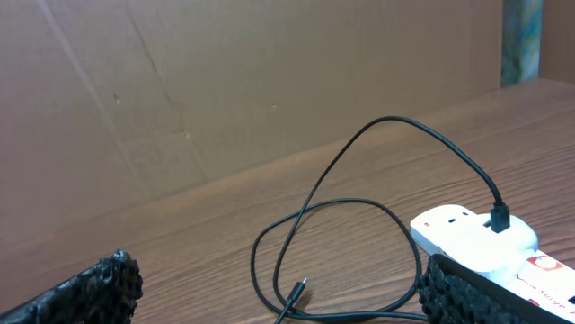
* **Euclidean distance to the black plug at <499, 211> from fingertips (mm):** 221
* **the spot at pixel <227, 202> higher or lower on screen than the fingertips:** higher
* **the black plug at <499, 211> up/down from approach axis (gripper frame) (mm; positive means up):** -63
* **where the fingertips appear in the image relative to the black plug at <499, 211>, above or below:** below
